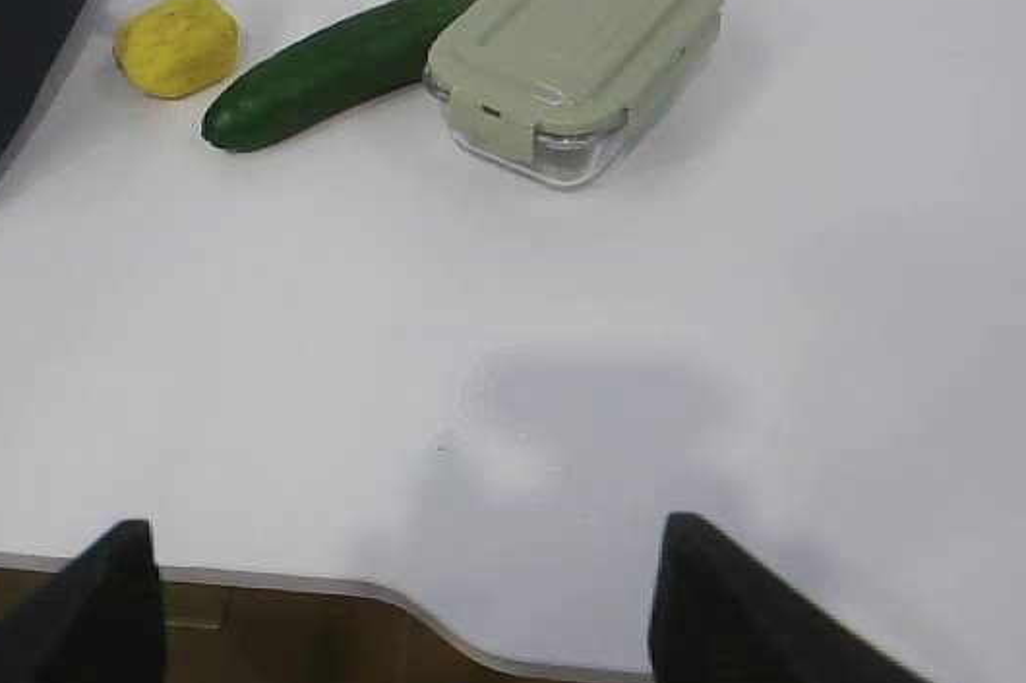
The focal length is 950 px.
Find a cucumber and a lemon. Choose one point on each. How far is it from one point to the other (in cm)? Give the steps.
Cucumber: pixel (339, 68), depth ≈ 48.9 cm
Lemon: pixel (177, 45), depth ≈ 51.2 cm
Difference in the image plane ≈ 9.1 cm
Depth difference = 51.2 - 48.9 = 2.3 cm
Straight-line distance = √(difference in the image plane² + depth difference²) = √(9.1² + 2.3²) = 9.4 cm
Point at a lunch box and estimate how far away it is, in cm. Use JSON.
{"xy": [575, 60], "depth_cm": 43.3}
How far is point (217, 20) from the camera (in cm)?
52.3
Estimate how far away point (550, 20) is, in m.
0.452
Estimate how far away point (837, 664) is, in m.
0.084
